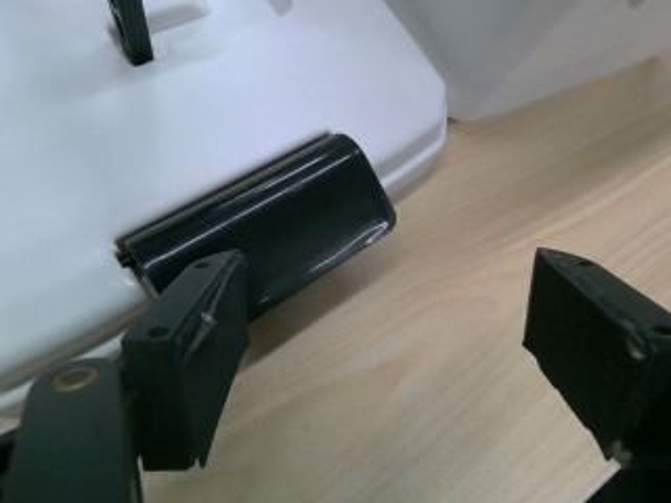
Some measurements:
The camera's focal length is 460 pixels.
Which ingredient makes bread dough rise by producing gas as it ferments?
Yeast
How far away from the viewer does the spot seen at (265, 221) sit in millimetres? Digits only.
122
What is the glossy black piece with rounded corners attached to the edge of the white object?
It looks like a plastic latch or clip.
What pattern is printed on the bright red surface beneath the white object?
The surface isn't red; it's light wood-grain.
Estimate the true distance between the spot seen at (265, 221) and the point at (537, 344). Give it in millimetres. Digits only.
73
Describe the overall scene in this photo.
A close-up view shows a white object with rounded corners and a shiny black piece on its edge, resting on a light wood-grain surface. Two dark gripper fingers reach in from the lower left and the right. Another pale object is partly visible at the top right.
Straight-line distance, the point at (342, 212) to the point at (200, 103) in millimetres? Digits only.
54
